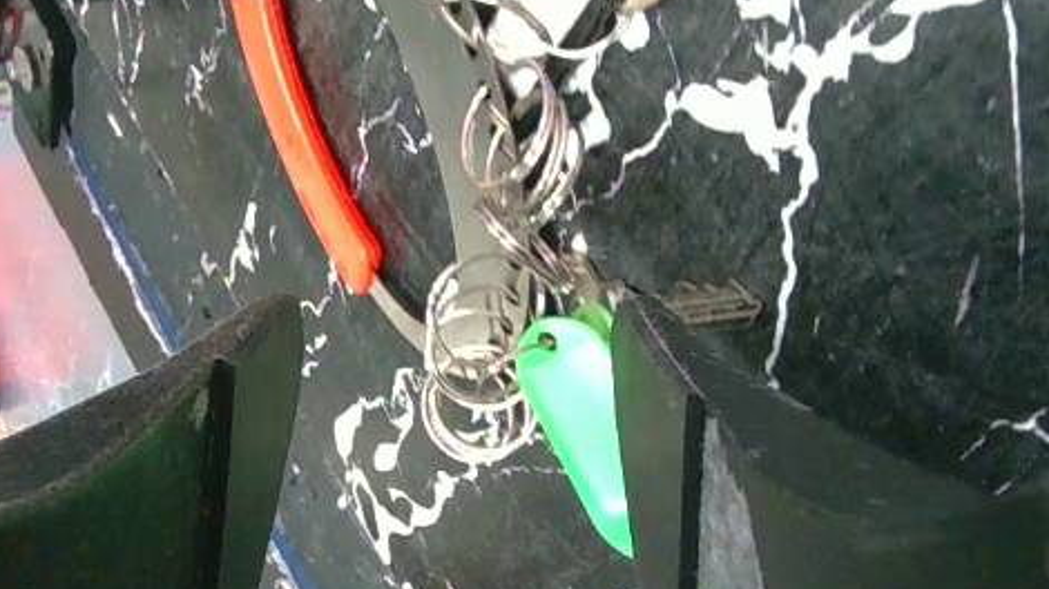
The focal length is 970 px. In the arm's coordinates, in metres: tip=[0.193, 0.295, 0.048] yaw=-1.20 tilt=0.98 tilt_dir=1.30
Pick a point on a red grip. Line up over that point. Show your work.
Red grip: pixel (286, 105)
Going straight down, the gripper lands at: (608, 254)
Offset right in the picture ≈ -0.100 m
Offset up in the picture ≈ 0.009 m
Picture right, in the arm's axes = (cos(yaw), sin(yaw)) = (cos(-1.20), sin(-1.20)) = (0.362, -0.932)
Picture up, in the arm's axes = (-sin(yaw), cos(yaw)) = (0.932, 0.362)
Move = offset right × picture right + offset up × picture up = -0.100 × (0.362, -0.932) + 0.009 × (0.932, 0.362) = (-0.028, 0.096) m
Goal = tip + move = (0.193, 0.295) + (-0.028, 0.096) = (0.165, 0.391) m
Length of the move = √((-0.028)² + 0.096²) = 0.100 m
Lined up already (within 0.02 m)? 0.100 ≥ 0.02, so no
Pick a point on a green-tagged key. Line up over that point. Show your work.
Green-tagged key: pixel (568, 340)
Going straight down, the gripper lands at: (608, 254)
Offset right in the picture ≈ -0.002 m
Offset up in the picture ≈ -0.015 m
Picture right, in the arm's axes = (cos(yaw), sin(yaw)) = (cos(-1.20), sin(-1.20)) = (0.362, -0.932)
Picture up, in the arm's axes = (-sin(yaw), cos(yaw)) = (0.932, 0.362)
Move = offset right × picture right + offset up × picture up = -0.002 × (0.362, -0.932) + (-0.015) × (0.932, 0.362) = (-0.015, -0.004) m
Goal = tip + move = (0.193, 0.295) + (-0.015, -0.004) = (0.178, 0.291) m
Length of the move = √((-0.015)² + (-0.004)²) = 0.016 m
Lined up already (within 0.02 m)? 0.016 < 0.02, so yes
